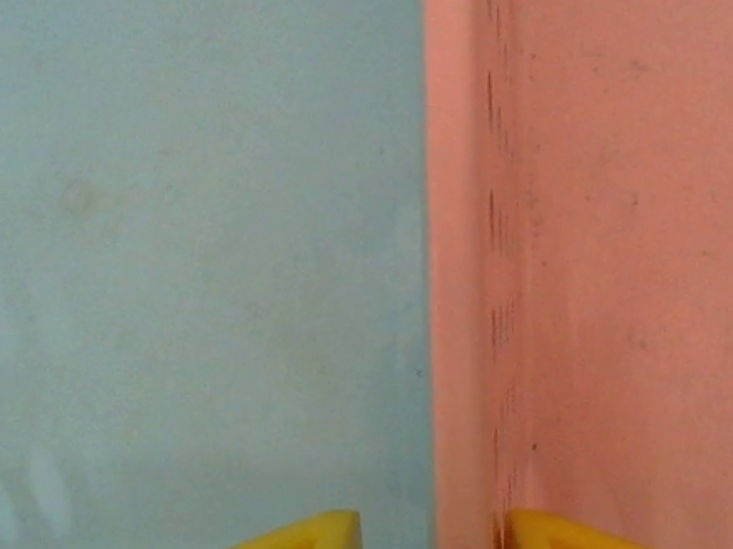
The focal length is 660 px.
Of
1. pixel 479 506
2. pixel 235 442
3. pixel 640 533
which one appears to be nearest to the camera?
pixel 479 506

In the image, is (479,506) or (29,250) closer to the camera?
(479,506)

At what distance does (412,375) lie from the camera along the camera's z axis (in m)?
0.153

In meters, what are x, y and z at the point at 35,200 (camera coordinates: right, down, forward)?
(-0.085, -0.019, 0.177)

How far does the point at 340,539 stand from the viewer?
80 mm

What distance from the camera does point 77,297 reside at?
0.571 feet

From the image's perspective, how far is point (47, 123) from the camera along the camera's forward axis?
176 millimetres

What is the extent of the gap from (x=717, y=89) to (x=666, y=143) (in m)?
0.016

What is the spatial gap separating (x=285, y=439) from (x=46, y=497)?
0.068 meters

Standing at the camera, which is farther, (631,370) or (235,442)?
(235,442)

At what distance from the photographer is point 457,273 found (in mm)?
74

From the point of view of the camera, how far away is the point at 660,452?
14.1 cm

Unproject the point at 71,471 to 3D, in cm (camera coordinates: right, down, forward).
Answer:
(-7.6, 5.1, 17.4)

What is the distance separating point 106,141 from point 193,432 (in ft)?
0.251

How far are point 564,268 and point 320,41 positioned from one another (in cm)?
7.9

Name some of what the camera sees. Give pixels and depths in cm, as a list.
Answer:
- pink basket (697, 230): 13.9 cm
- blue basket (144, 230): 17.0 cm

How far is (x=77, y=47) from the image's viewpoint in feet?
0.572

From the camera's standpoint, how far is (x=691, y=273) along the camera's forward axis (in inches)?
5.49
